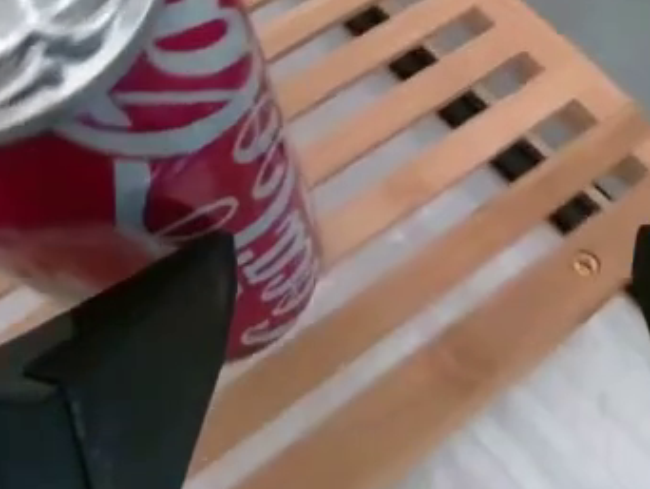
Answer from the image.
* **left or right the canned beverage at <25, 48>:** left
* **the canned beverage at <25, 48> height off gripper centerline, wrist view (mm):** up 42
